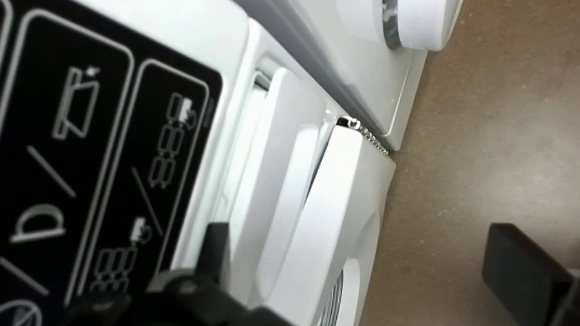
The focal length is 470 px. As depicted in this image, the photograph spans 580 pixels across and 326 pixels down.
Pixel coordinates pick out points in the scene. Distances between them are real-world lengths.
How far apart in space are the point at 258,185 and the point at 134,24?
0.095 metres

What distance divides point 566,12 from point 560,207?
15.67 inches

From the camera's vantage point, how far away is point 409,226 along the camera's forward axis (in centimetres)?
106.7

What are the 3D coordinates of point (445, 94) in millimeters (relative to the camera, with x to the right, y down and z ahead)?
(339, -150, 1070)

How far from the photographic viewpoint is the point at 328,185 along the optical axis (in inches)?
13.27

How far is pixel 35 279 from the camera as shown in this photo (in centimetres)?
12.5

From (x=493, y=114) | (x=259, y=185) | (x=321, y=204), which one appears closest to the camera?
(x=259, y=185)

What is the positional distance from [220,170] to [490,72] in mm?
990

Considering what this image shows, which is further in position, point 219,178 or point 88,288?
point 219,178

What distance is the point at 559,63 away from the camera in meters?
1.012

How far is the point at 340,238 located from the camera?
1.090 ft

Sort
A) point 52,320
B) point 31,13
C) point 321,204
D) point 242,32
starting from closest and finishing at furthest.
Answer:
point 31,13
point 52,320
point 242,32
point 321,204

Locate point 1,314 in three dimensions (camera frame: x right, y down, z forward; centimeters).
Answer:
(-7.5, 3.9, 11.8)

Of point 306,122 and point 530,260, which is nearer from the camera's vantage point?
point 530,260

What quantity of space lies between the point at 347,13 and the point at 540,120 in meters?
0.838

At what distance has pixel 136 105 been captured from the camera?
5.55 inches

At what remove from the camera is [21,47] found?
106 mm

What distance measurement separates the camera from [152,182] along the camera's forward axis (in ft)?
0.511

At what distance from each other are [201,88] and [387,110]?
531 mm

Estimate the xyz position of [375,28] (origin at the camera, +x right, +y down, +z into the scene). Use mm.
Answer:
(75, -117, 427)

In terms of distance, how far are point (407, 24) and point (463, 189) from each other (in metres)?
0.666

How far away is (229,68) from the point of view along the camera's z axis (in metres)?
0.178

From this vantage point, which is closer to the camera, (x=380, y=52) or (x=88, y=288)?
(x=88, y=288)
